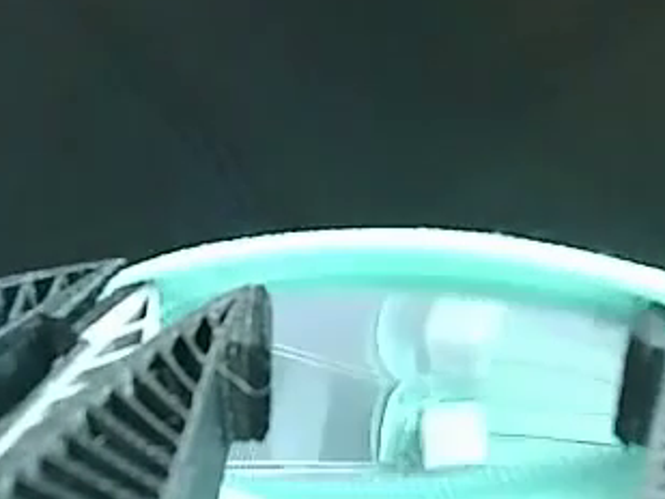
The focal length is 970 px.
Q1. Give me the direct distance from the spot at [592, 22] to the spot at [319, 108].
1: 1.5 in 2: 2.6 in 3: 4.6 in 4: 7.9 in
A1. 3: 4.6 in

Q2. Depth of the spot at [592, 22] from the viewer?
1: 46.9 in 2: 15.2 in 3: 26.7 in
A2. 2: 15.2 in

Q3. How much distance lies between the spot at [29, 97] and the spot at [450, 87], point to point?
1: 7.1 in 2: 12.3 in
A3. 1: 7.1 in

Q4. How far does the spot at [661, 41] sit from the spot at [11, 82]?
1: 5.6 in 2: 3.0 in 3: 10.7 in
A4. 3: 10.7 in

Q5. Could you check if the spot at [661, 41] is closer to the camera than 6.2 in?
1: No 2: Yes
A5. 1: No

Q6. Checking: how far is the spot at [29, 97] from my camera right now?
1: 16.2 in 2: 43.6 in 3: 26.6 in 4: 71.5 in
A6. 1: 16.2 in

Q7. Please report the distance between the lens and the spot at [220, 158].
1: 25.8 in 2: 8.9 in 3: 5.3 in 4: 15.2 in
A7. 4: 15.2 in

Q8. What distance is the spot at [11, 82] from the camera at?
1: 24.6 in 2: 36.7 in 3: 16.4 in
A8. 3: 16.4 in

